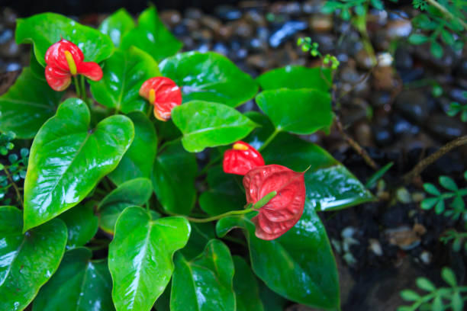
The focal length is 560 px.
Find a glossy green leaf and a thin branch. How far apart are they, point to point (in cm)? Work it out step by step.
Glossy green leaf: pixel (71, 159), depth ≈ 62.7 cm
Thin branch: pixel (355, 145), depth ≈ 78.6 cm
Gap in the image plane ≈ 35.7 cm
Depth gap = 78.6 - 62.7 = 15.9 cm
Total distance = sqrt(gap in the image plane^2 + depth gap^2) = sqrt(35.7^2 + 15.9^2) = 39.1 cm
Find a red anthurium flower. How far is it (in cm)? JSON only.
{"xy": [278, 203], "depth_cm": 57.1}
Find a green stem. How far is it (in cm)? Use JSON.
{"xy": [220, 216], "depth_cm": 64.4}
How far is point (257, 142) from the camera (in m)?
0.774
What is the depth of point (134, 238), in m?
0.620
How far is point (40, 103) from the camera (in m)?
0.759
